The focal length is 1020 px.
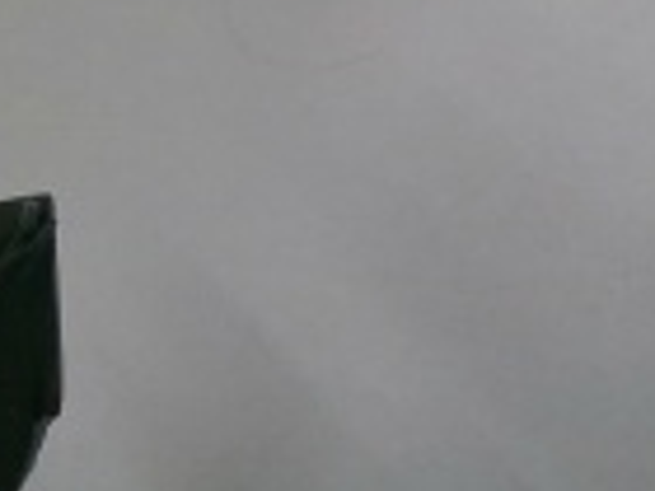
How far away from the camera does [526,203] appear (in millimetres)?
162

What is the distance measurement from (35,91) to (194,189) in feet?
0.138

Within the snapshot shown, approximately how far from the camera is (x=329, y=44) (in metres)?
0.189

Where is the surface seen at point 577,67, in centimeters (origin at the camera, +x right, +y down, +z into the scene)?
(4.4, -3.2, 17.9)

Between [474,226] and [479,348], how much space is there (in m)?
0.022

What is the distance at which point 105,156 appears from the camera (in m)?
0.177

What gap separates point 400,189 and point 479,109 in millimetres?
22

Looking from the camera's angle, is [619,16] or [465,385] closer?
[465,385]

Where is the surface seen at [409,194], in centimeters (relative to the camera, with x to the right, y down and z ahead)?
(1.3, -0.9, 16.6)

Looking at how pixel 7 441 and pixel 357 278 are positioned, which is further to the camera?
pixel 357 278

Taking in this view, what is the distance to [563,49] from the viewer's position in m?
0.182

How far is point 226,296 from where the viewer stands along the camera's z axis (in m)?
0.158

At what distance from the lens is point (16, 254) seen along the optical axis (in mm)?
86

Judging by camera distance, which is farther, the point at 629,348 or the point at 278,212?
the point at 278,212

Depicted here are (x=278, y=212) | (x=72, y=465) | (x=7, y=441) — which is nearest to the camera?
(x=7, y=441)

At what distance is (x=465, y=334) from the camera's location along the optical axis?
0.149 meters

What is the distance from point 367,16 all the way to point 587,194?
0.189 feet

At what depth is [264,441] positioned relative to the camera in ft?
0.468

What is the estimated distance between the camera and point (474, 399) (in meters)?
0.143

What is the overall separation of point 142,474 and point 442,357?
0.147 ft

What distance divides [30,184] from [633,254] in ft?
0.329

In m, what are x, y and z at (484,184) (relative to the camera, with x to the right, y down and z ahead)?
(0.025, -0.010, 0.165)

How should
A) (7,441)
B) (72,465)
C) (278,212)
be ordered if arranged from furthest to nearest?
(278,212) > (72,465) > (7,441)
